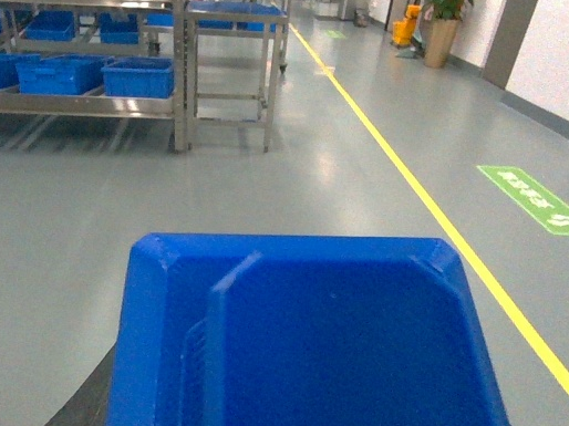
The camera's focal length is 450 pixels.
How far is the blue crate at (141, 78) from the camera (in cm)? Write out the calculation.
Actual span ≈ 36.5 cm
Endpoints: (104, 78), (173, 78)
Span in the image = 173 - 104 = 69 px
Distance from the camera = focal length · actual span / span in the image = 450 · 36.5 / 69 = 238.0 cm
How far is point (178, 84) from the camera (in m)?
2.510
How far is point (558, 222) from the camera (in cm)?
222.6
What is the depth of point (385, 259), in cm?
6.2
